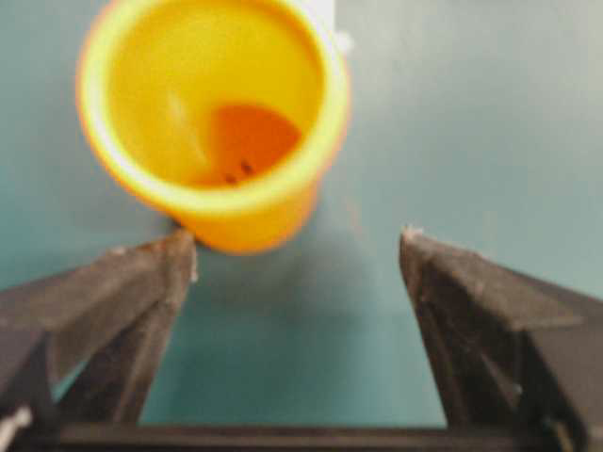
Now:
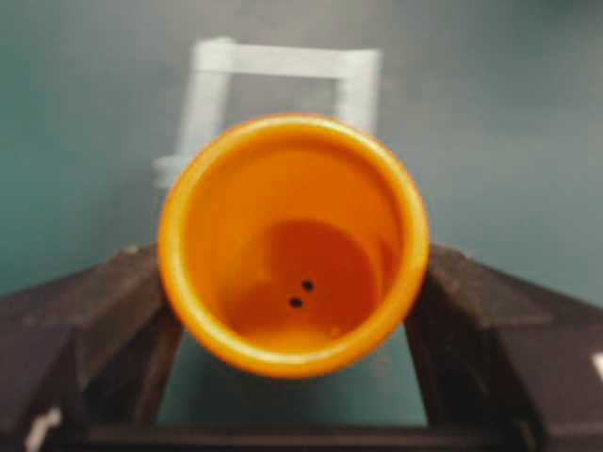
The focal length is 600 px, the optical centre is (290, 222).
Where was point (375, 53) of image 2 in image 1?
out of view
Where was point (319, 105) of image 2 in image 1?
out of view
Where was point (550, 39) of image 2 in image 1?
out of view
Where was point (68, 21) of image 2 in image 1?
out of view
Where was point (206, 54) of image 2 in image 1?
out of view
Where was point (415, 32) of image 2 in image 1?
out of view
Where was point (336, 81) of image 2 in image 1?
out of view
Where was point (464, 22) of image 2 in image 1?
out of view
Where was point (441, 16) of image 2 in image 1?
out of view
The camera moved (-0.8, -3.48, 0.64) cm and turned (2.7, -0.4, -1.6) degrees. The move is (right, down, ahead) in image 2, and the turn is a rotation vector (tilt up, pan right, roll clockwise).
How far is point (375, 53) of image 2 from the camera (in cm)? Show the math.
In image 1: out of view, so can't triangulate
Depth ≈ 21.6 cm
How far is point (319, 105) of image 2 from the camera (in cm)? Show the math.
In image 1: out of view, so can't triangulate
Depth ≈ 20.8 cm
